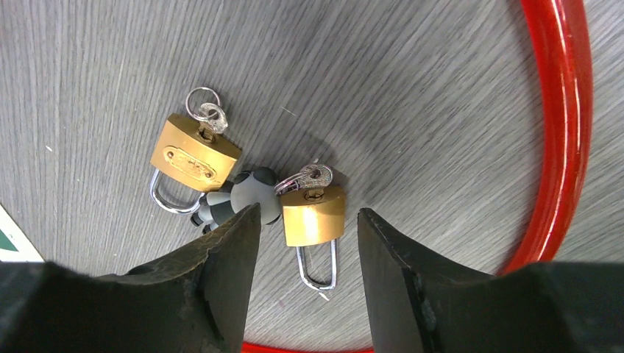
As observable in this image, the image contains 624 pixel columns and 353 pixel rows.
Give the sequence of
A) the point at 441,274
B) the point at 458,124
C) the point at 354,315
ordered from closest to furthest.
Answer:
the point at 441,274, the point at 458,124, the point at 354,315

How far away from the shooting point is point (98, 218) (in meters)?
0.222

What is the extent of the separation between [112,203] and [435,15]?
0.215m

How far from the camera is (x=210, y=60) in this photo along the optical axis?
0.137 meters

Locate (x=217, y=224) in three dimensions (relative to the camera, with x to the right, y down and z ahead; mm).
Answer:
(-50, 24, 164)

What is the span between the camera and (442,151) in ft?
0.438

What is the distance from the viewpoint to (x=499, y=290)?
4.1 centimetres

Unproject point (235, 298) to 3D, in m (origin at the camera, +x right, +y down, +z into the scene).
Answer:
(-0.025, 0.038, 0.101)

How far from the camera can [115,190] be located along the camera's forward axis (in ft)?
0.659

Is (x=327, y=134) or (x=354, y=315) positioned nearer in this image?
(x=327, y=134)

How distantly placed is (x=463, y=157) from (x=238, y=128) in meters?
0.101

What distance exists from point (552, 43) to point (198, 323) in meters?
0.125

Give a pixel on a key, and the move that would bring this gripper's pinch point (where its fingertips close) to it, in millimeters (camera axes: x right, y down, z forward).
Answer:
(313, 176), offset (3, -17, -4)

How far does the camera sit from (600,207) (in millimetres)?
129

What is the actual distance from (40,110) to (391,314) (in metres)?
0.214

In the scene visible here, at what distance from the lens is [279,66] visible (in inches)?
5.16

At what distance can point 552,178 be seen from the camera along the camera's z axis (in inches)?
4.74

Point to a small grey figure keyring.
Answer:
[247, 195]

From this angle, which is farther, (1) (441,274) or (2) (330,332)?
(2) (330,332)
